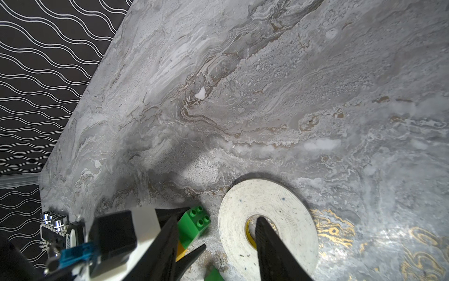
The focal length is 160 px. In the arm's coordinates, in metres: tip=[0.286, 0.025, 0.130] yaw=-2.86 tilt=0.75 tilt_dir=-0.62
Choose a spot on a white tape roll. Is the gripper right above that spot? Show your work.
White tape roll: pixel (258, 196)
Going straight down, the gripper lands at: (264, 190)
Error right in the image ≈ -0.007 m
Error up in the image ≈ -0.007 m
Image right, in the arm's axes = (cos(yaw), sin(yaw)) = (cos(-2.86), sin(-2.86)) = (-0.961, -0.278)
Image up, in the arm's axes = (-sin(yaw), cos(yaw)) = (0.278, -0.961)
Move = error right * image right + error up * image up = -0.007 * (-0.961, -0.278) + (-0.007) * (0.278, -0.961) = (0.005, 0.009) m
Target = tip + move = (0.286, 0.025) + (0.005, 0.009) = (0.291, 0.034) m
Distance to move = sqrt(0.005^2 + 0.009^2) = 0.010 m
Lined up (within 0.02 m)? 0.010 < 0.02, so yes
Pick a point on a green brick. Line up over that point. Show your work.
Green brick: pixel (194, 223)
Going straight down, the gripper lands at: (264, 190)
Error right in the image ≈ -0.094 m
Error up in the image ≈ -0.048 m
Image right, in the arm's axes = (cos(yaw), sin(yaw)) = (cos(-2.86), sin(-2.86)) = (-0.961, -0.278)
Image up, in the arm's axes = (-sin(yaw), cos(yaw)) = (0.278, -0.961)
Move = error right * image right + error up * image up = -0.094 * (-0.961, -0.278) + (-0.048) * (0.278, -0.961) = (0.077, 0.072) m
Target = tip + move = (0.286, 0.025) + (0.077, 0.072) = (0.363, 0.097) m
Distance to move = sqrt(0.077^2 + 0.072^2) = 0.105 m
Lined up before moving (within 0.02 m)? 0.105 >= 0.02, so no
